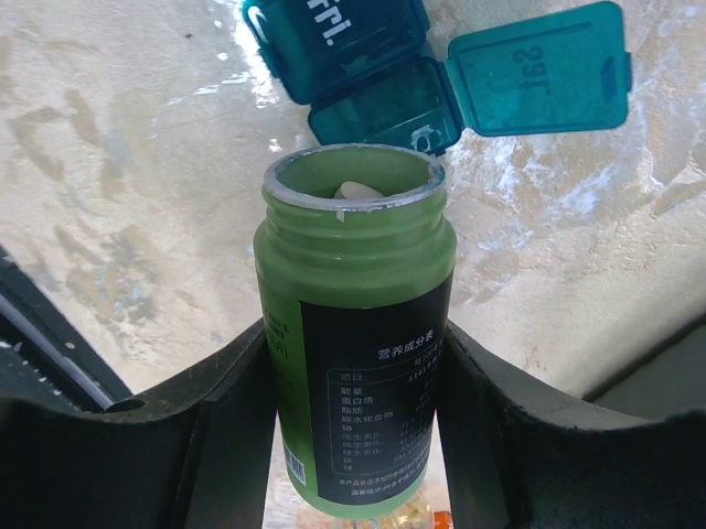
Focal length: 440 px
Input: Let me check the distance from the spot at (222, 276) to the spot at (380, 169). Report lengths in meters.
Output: ~0.107 meters
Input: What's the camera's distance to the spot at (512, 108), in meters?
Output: ~0.108 meters
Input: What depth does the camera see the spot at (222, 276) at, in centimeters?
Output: ~19.3 centimeters
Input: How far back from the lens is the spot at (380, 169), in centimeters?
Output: ~11.4 centimeters
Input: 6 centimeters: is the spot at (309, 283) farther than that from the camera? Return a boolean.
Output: true
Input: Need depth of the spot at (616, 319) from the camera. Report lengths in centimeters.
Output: ~20.9 centimeters
